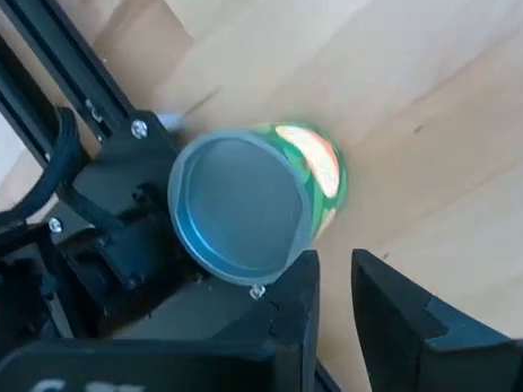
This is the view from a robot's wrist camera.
Q1. With depth held fixed, what translation aligns the gripper with the green-labelled silver-topped can @ column 260, row 207? (Unit: centimeters)
A1. left: 2.6 / up: 0.0

Q2. From the tips of the fingers, how far forward along the approach axis is the green-labelled silver-topped can @ column 260, row 207? (Unit: centimeters) Number only.
A2. 4.7

